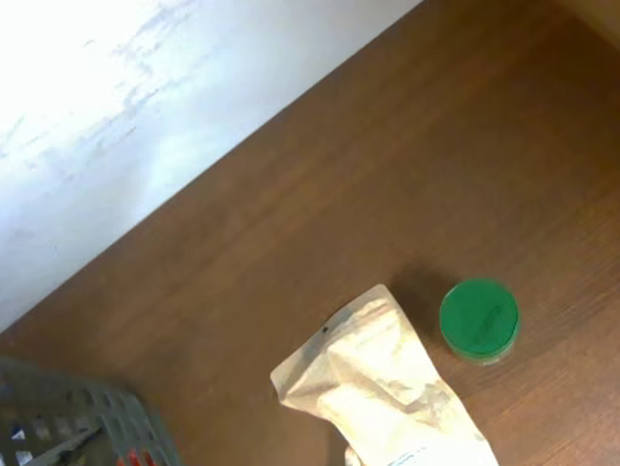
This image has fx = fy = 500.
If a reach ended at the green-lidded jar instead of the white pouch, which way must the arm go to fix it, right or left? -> Left
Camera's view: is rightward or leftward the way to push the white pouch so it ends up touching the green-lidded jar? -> Rightward
